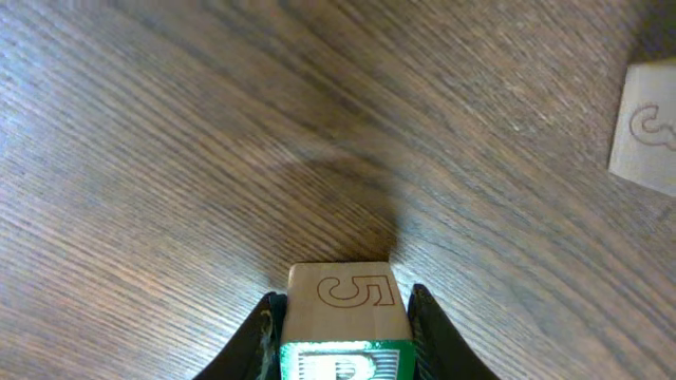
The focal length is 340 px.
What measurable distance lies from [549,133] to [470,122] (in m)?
0.024

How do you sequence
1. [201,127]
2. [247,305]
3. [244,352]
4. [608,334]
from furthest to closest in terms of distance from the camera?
[608,334] > [247,305] > [201,127] > [244,352]

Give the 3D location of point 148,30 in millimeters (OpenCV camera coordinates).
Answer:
(-43, -36, 76)

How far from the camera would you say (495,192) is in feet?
0.332

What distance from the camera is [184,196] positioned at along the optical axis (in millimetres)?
91

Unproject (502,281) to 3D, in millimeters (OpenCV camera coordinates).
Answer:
(54, 30, 114)

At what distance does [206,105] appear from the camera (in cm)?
8.3

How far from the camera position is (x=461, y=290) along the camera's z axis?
0.113 metres

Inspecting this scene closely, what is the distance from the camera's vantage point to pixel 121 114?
8.2cm

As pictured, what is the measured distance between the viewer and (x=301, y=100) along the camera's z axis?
0.280ft

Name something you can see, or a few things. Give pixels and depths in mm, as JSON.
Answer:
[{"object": "different green-framed cube", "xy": [340, 316], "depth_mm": 82}, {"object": "pale cube", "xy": [645, 126], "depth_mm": 87}]

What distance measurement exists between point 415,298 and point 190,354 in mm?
77

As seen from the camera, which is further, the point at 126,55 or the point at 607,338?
the point at 607,338

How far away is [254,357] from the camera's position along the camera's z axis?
6.4 cm

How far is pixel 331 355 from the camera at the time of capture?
0.247ft

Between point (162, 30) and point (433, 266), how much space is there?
0.098m

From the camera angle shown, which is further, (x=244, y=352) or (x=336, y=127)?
(x=336, y=127)

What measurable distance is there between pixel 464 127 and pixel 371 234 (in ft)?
0.131
